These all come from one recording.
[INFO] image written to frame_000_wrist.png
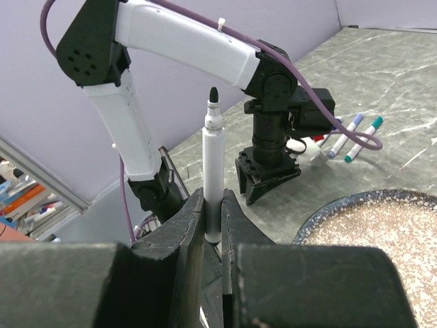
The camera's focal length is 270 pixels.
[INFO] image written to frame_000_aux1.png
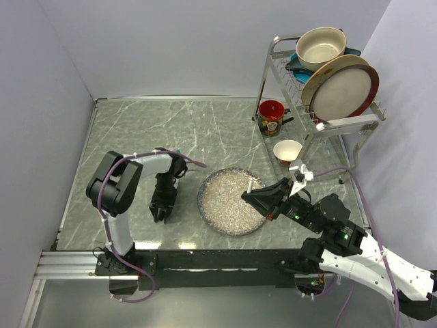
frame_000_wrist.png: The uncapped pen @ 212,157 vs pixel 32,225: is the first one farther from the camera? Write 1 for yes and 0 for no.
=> 0
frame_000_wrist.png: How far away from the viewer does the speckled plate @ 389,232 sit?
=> In camera coordinates, the speckled plate @ 389,232 has a depth of 37.7cm.
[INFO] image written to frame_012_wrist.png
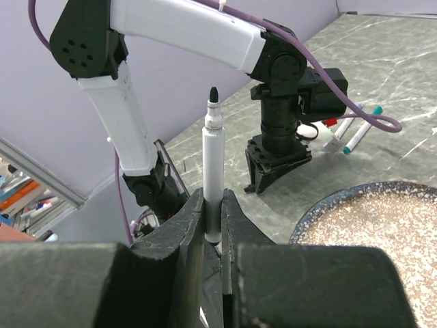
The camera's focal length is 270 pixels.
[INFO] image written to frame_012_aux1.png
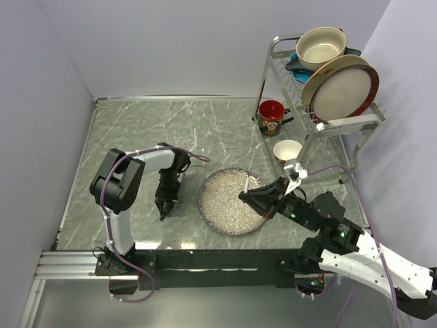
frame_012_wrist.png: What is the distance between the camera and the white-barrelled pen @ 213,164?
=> The distance between the lens and the white-barrelled pen @ 213,164 is 11.5cm.
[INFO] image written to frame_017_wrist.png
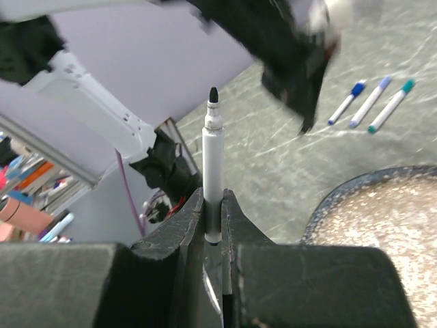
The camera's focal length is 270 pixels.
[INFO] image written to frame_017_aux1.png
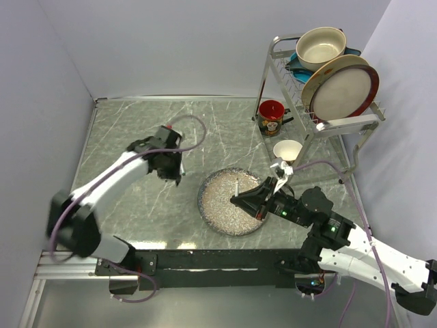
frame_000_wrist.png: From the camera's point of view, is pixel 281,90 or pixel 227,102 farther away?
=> In terms of distance to the camera, between pixel 227,102 and pixel 281,90 the larger belongs to pixel 227,102.
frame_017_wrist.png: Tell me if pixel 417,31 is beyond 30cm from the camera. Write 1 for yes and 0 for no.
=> 1
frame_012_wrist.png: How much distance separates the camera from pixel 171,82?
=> The camera sees pixel 171,82 at a depth of 76.1cm.
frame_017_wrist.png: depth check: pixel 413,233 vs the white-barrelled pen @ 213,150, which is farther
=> Comparing the white-barrelled pen @ 213,150 and pixel 413,233, the more distant object is pixel 413,233.
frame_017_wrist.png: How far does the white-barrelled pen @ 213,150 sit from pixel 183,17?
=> The white-barrelled pen @ 213,150 lies at a distance from pixel 183,17 of about 66.7cm.
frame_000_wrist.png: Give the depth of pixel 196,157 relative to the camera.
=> Pixel 196,157 appears at a camera distance of 73.9cm.
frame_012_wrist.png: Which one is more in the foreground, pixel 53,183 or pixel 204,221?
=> Looking at pixel 53,183 and pixel 204,221, the camera sits closer to pixel 204,221.
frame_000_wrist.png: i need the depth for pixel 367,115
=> Seen from the camera, pixel 367,115 lies at a depth of 56.1cm.
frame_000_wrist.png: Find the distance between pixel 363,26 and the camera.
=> Seen from the camera, pixel 363,26 lies at a depth of 84.1cm.
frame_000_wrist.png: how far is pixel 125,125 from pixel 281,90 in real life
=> The distance from pixel 281,90 to pixel 125,125 is 24.1cm.
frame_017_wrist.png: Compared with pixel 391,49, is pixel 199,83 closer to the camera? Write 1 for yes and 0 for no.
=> 0
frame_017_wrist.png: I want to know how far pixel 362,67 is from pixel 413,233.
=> A straight line from pixel 362,67 to pixel 413,233 would be 36.0cm long.
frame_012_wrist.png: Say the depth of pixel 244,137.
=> Looking through the camera, pixel 244,137 is about 65.8cm away.
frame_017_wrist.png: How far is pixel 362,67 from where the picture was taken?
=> The distance between the lens and pixel 362,67 is 54.6cm.
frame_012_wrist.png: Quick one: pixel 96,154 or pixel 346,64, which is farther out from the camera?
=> Between pixel 346,64 and pixel 96,154, the more distant from the lens is pixel 96,154.
